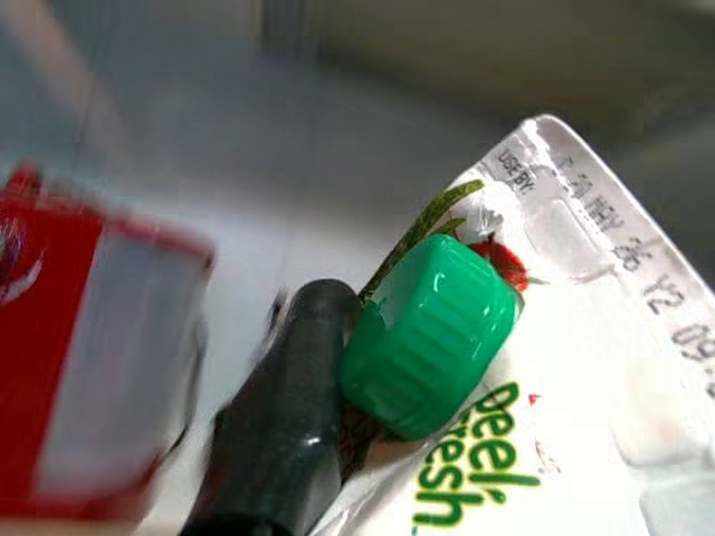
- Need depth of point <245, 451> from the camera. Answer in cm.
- Its depth is about 6.7 centimetres.
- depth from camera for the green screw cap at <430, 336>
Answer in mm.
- 61 millimetres or so.
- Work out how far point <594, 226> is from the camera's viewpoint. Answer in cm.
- Around 7.1 centimetres.
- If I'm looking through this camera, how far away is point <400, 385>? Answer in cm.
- Roughly 6.2 centimetres from the viewpoint.
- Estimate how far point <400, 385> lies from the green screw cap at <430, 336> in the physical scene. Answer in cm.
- Estimated: 0.8 centimetres.
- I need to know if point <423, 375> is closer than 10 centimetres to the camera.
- yes
